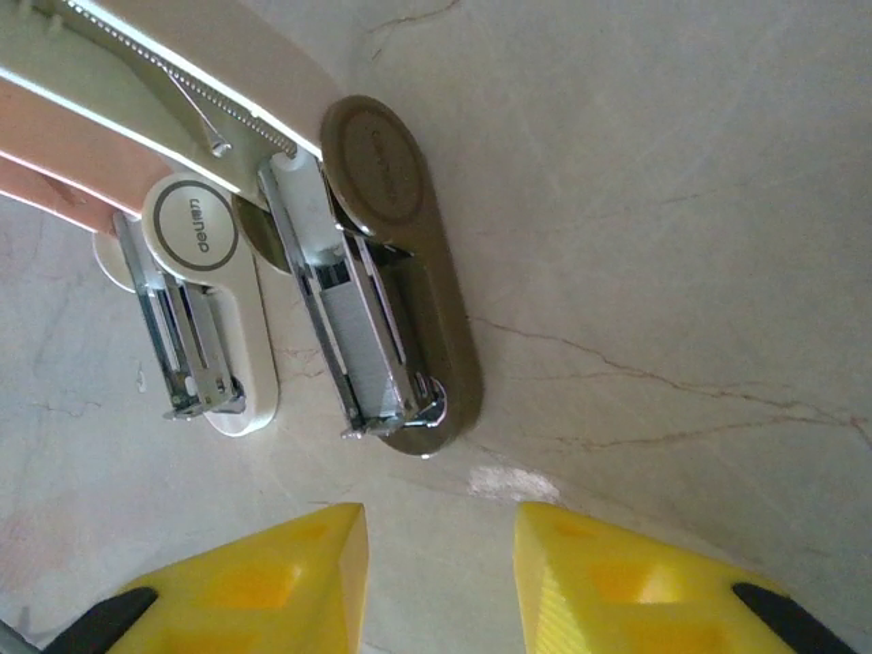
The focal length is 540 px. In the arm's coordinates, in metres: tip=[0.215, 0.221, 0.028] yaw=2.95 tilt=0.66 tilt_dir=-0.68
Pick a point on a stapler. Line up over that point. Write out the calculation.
Stapler: at (322, 169)
Where the gripper would land: (489, 489)
Offset right in the picture ≈ -0.018 m
Offset up in the picture ≈ 0.061 m
Picture right, in the arm's axes = (cos(yaw), sin(yaw)) = (cos(2.95), sin(2.95)) = (-0.982, 0.190)
Picture up, in the arm's axes = (-sin(yaw), cos(yaw)) = (-0.190, -0.982)
Move = offset right * picture right + offset up * picture up = -0.018 * (-0.982, 0.190) + 0.061 * (-0.190, -0.982) = (0.006, -0.063) m
New position = tip + move = (0.215, 0.221) + (0.006, -0.063) = (0.221, 0.158) m
Length of the move = sqrt(0.006^2 + (-0.063)^2) = 0.063 m
Lined up before moving (within 0.02 m)? 0.063 >= 0.02, so no
